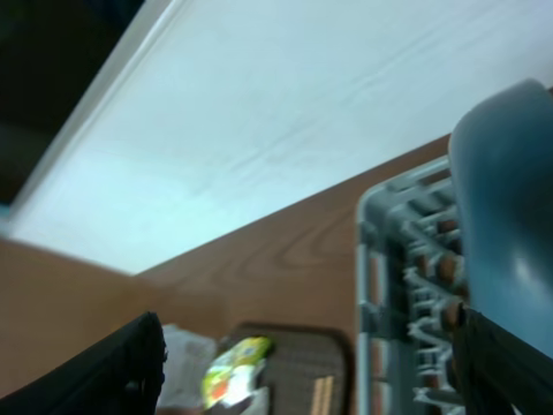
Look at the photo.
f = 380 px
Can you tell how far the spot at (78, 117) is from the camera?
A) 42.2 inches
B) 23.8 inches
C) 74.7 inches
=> B
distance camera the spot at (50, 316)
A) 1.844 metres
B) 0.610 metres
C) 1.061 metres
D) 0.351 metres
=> C
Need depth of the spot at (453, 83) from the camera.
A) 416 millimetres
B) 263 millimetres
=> A
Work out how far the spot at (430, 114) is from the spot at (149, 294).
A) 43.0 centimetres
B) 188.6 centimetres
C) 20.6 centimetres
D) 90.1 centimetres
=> D
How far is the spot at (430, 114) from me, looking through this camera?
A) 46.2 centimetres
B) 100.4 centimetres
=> A
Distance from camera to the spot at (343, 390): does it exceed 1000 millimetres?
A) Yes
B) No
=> B
